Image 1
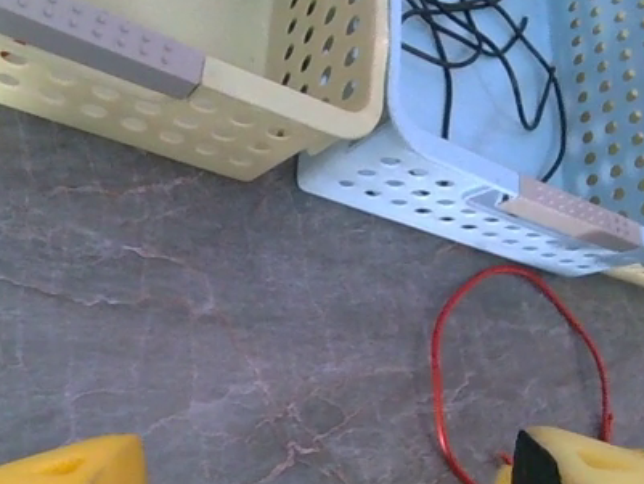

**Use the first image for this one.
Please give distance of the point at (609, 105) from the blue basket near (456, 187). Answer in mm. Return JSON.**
{"estimate_mm": 194}

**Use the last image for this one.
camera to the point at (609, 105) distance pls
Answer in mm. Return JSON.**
{"estimate_mm": 390}

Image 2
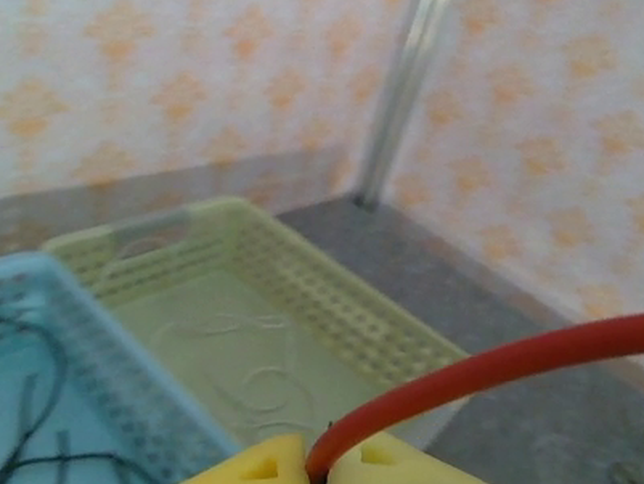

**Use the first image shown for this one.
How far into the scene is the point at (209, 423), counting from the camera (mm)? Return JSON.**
{"estimate_mm": 239}

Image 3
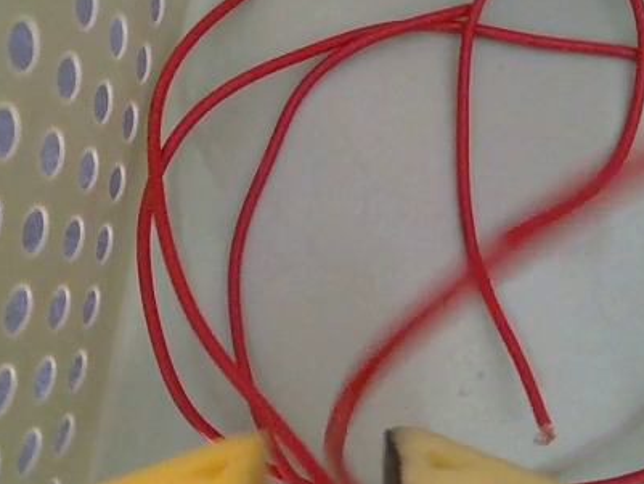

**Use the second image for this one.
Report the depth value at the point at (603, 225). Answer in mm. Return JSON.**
{"estimate_mm": 721}

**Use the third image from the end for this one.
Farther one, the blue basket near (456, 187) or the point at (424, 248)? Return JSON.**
{"estimate": "point at (424, 248)"}

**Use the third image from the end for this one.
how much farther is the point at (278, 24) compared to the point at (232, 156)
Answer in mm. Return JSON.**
{"estimate_mm": 48}

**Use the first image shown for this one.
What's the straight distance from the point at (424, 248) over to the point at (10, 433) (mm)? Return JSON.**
{"estimate_mm": 204}

